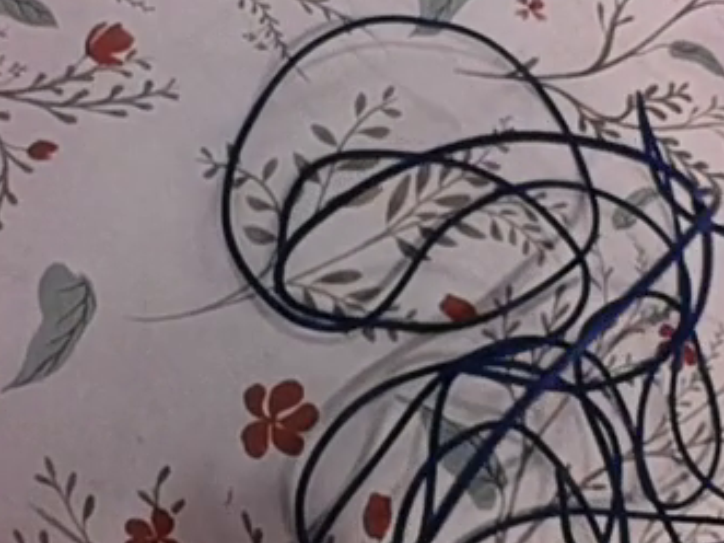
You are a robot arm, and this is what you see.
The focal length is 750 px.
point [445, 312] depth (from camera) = 6.6 in
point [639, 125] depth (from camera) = 7.8 in
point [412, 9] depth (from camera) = 7.4 in
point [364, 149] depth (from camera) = 6.8 in
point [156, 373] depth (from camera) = 5.8 in
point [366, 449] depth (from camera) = 6.1 in
